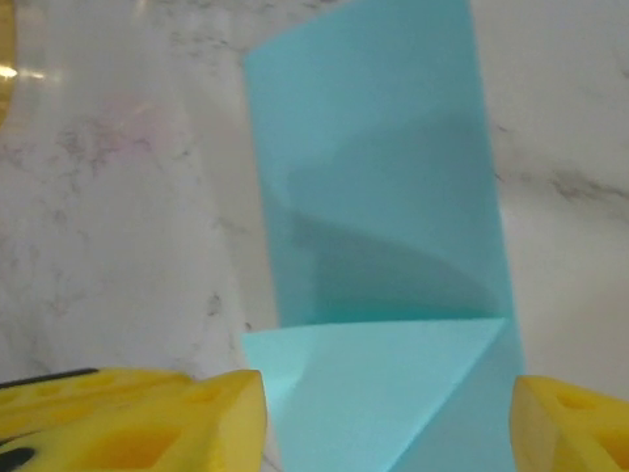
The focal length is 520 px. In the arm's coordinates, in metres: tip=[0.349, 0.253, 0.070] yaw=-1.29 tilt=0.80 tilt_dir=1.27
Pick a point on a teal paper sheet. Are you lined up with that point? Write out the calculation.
Teal paper sheet: pixel (391, 363)
Where the gripper would land if lowered straight down: (527, 334)
Offset right in the picture ≈ -0.045 m
Offset up in the picture ≈ -0.017 m
Picture right, in the arm's axes = (cos(yaw), sin(yaw)) = (cos(-1.29), sin(-1.29)) = (0.277, -0.961)
Picture up, in the arm's axes = (-sin(yaw), cos(yaw)) = (0.961, 0.277)
Move = offset right * picture right + offset up * picture up = -0.045 * (0.277, -0.961) + (-0.017) * (0.961, 0.277) = (-0.029, 0.039) m
Goal = tip + move = (0.349, 0.253) + (-0.029, 0.039) = (0.320, 0.292) m
Length of the move = sqrt((-0.029)^2 + 0.039^2) = 0.049 m
Lined up (within 0.02 m)? 0.049 >= 0.02, so no
